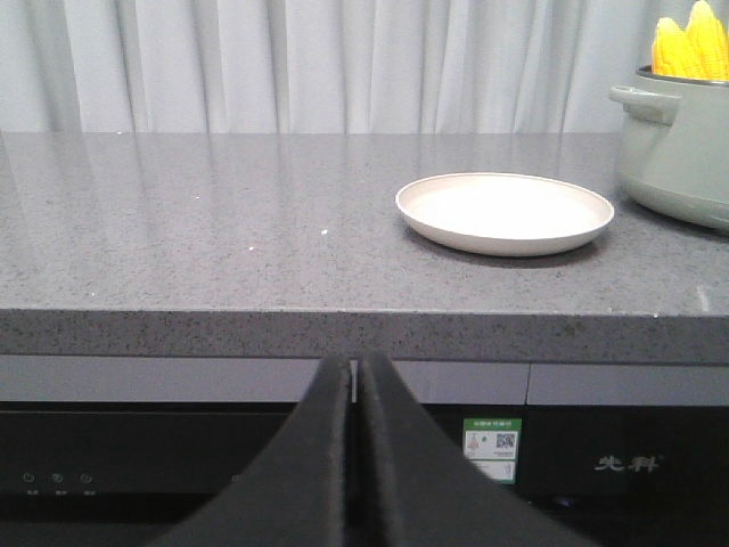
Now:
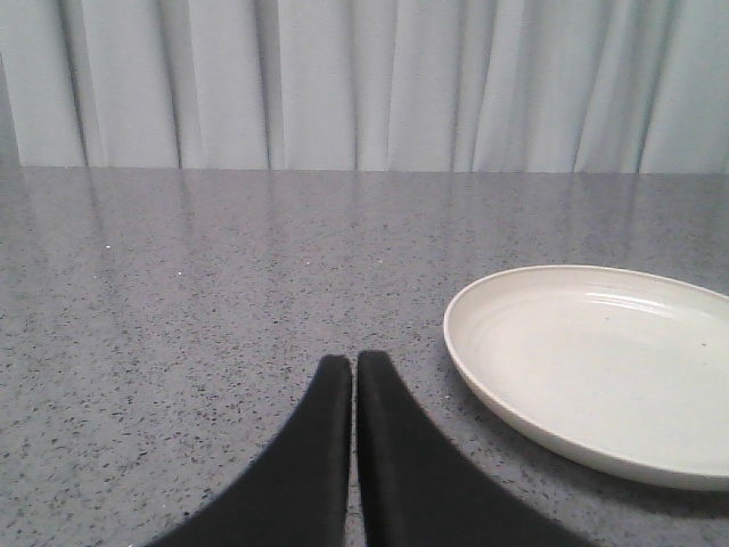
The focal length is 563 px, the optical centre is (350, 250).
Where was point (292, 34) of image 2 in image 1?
[295, 28]
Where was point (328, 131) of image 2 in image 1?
[324, 104]
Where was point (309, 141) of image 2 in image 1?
[309, 112]
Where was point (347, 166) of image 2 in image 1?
[339, 130]
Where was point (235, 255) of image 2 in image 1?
[261, 181]
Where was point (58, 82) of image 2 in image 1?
[114, 68]
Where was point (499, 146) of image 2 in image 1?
[455, 113]
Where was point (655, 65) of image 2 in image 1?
[571, 49]
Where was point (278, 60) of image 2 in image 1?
[284, 49]
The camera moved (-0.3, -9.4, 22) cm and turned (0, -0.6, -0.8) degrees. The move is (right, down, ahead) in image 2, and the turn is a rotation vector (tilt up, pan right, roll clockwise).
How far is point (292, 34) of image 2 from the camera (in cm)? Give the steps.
Match in image 1: (295, 28)
Lens distortion: small
Without the rotation = (295, 28) rotated by (0, 0.6, 0.8) degrees = (304, 28)
Parallax in x = 304 - 292 = 12 px
Pixels from centre = 304 - 350 = -46 px
Depth = (focal length * move right - pixels from centre * move ahead) / parallax = (563 * (-0.3) - (-46) * 22) / 12 = (-168.9 - (-1012)) / 12 = 843.1 / 12 = 70.3 cm
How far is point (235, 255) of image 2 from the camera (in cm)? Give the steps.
Match in image 1: (261, 181)
Lens distortion: small
Without the rotation = (261, 181) rotated by (0, 0.6, 0.8) degrees = (268, 180)
Parallax in y = 180 - 255 = -75 px
Pixels from centre = 180 - 250 = -70 px
Depth = (focal length * move down - pixels from centre * move ahead) / parallax = (563 * (-9.4) - (-70) * 22) / (-75) = (-5292.2 - (-1540)) / (-75) = -3752.2 / (-75) = 50.0 cm
